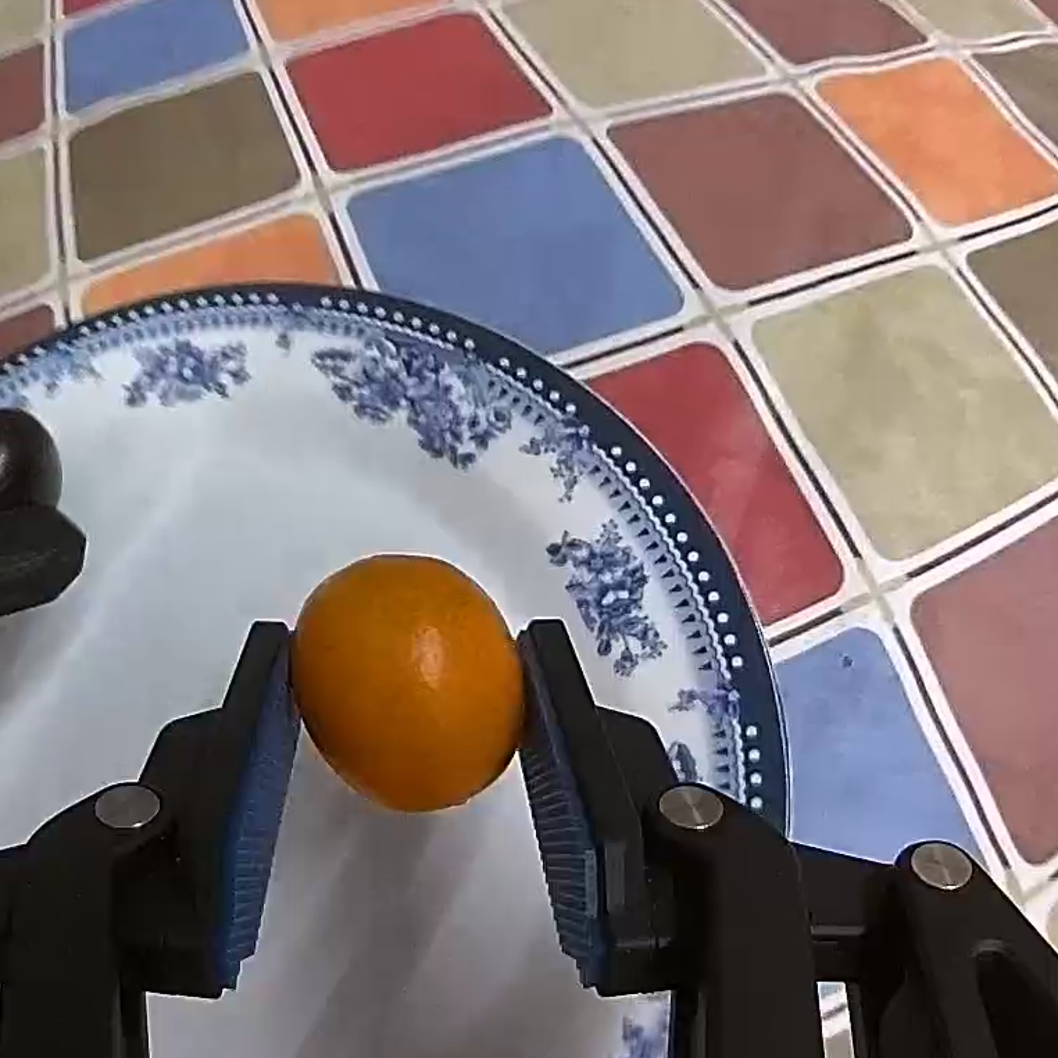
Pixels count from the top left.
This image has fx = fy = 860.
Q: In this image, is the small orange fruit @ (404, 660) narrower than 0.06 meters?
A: yes
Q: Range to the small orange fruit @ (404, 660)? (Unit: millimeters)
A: about 102 millimeters
